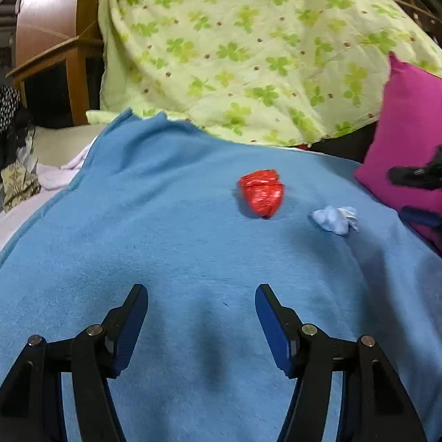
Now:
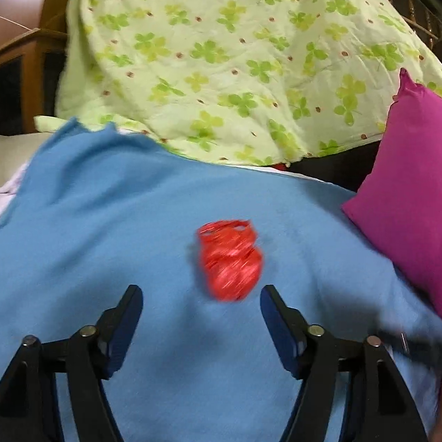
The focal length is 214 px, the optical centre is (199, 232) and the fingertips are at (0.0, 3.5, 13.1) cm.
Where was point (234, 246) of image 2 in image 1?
[264, 178]
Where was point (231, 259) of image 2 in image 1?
[263, 185]
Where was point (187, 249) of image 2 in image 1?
[231, 191]
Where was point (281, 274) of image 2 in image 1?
[301, 206]
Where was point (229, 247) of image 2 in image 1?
[261, 179]
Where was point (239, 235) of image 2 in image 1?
[268, 174]
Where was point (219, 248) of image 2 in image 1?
[254, 180]
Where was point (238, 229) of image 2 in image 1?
[267, 172]
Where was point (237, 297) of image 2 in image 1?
[269, 210]
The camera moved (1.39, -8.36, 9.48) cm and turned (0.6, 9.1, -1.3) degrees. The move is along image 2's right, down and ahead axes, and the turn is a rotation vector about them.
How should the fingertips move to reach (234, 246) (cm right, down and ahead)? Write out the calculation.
Match in image 1: (264, 178)
Lens distortion: small
Without the rotation = (264, 178) rotated by (-0.6, -9.1, 1.3) degrees = (229, 183)
Parallax in y = 183 - 246 = -63 px
Pixels from centre = 183 - 232 = -49 px
Depth = (focal length * move down - pixels from centre * move ahead) / parallax = (214 * (-8.36) - (-49) * 9.48) / (-63) = (-1789.04 - (-464.52)) / (-63) = -1324.52 / (-63) = 21.0 cm
Right of the camera = (x - centre x) * depth / focal length = (234 - 199) * 21.0 / 214 = 3.4 cm
Down from the camera = (y - centre y) * depth / focal length = (246 - 232) * 21.0 / 214 = 1.4 cm
Offset = (right, down, depth) - fingertips = (3.4, 1.4, 21.0) - (0.0, 3.5, 13.1) = (3.4, -2.1, 7.9) cm
Would the fingertips close on that exact spot? no
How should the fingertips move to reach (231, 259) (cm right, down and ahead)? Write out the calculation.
Match in image 1: (263, 185)
Lens distortion: small
Without the rotation = (263, 185) rotated by (-0.6, -9.1, 1.3) degrees = (228, 190)
Parallax in y = 190 - 259 = -69 px
Pixels from centre = 190 - 232 = -42 px
Depth = (focal length * move down - pixels from centre * move ahead) / parallax = (214 * (-8.36) - (-42) * 9.48) / (-69) = (-1789.04 - (-398.16)) / (-69) = -1390.88 / (-69) = 20.2 cm
Right of the camera = (x - centre x) * depth / focal length = (231 - 199) * 20.2 / 214 = 3.0 cm
Down from the camera = (y - centre y) * depth / focal length = (259 - 232) * 20.2 / 214 = 2.5 cm
Offset = (right, down, depth) - fingertips = (3.0, 2.5, 20.2) - (0.0, 3.5, 13.1) = (3.0, -1.0, 7.1) cm
Would the fingertips close on that exact spot? no
